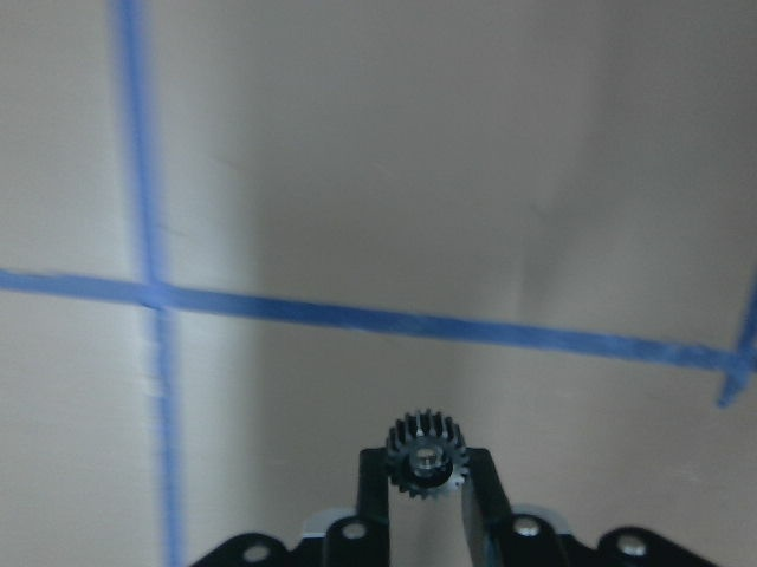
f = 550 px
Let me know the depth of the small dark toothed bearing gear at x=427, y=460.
15.0 centimetres.
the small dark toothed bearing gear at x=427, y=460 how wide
2.1 centimetres.
